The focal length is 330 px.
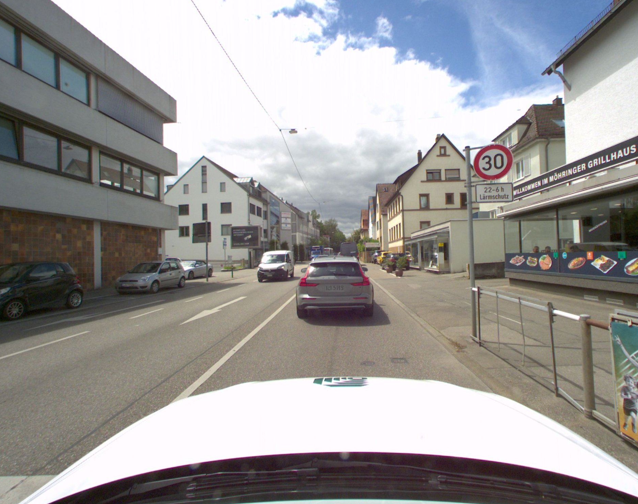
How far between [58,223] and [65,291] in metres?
5.76

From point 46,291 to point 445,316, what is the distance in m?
11.4

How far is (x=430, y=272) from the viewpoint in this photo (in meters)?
21.5

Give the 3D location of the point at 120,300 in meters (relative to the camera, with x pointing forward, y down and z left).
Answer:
(13.19, 1.86, 7.61)

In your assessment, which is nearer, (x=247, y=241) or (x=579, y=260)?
(x=579, y=260)

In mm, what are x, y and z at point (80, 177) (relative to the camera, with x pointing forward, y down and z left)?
(16289, -3489, 11266)

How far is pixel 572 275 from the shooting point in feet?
28.7

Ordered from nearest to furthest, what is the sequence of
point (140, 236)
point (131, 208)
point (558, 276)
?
point (558, 276) < point (131, 208) < point (140, 236)

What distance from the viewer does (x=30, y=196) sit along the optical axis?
43.2 feet

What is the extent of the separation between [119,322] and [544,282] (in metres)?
12.3

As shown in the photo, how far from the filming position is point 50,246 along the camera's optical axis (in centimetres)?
1459

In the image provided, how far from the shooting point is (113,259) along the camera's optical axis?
18.0m

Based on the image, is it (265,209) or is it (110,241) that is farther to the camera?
(265,209)

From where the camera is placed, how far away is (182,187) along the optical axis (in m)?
50.5

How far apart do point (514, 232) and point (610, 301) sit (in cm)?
1176

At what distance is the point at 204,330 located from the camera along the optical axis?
6899 millimetres

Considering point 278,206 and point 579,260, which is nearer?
point 579,260

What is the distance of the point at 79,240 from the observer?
1598 centimetres

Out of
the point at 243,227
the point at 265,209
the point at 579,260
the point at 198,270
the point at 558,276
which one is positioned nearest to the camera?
the point at 579,260

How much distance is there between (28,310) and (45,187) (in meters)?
6.44

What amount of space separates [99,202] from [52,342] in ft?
39.1

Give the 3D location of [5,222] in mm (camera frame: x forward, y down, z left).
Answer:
(12925, -1100, 11589)

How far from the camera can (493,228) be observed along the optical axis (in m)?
18.6
